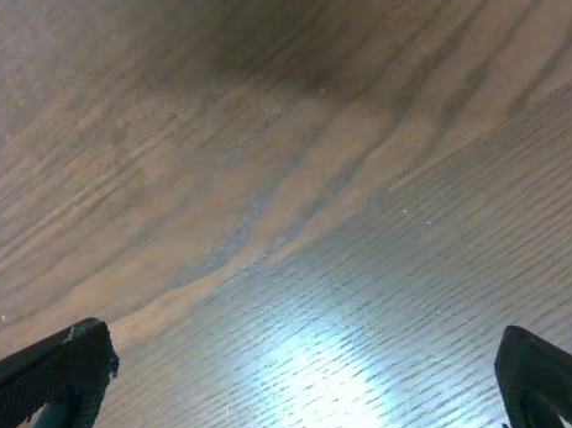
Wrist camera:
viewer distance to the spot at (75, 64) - 20.9 cm
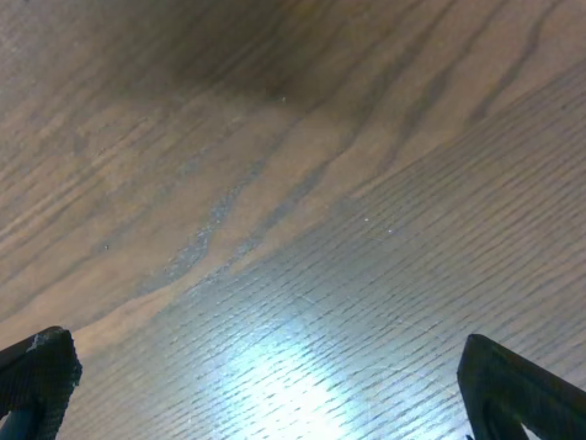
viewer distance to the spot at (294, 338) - 21.3 cm
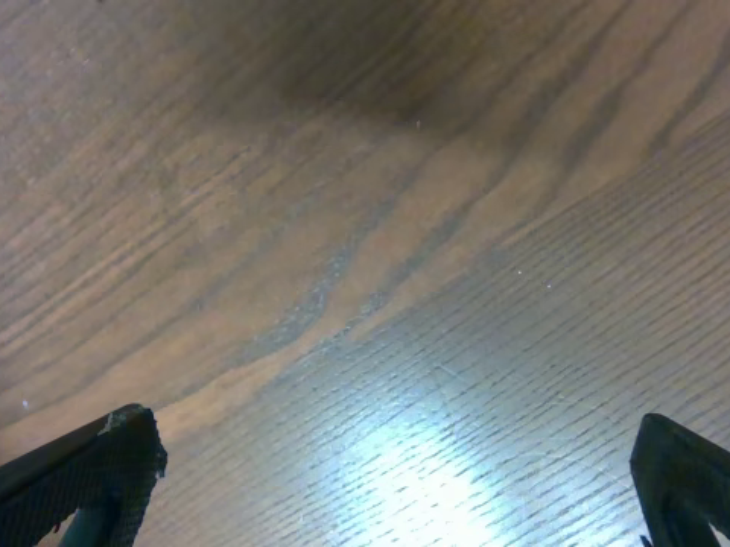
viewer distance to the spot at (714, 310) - 18.9 cm
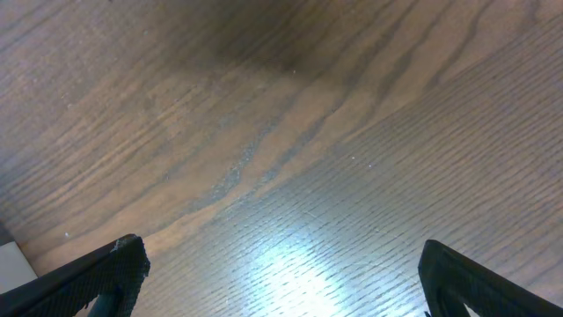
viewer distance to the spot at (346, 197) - 20.5 cm
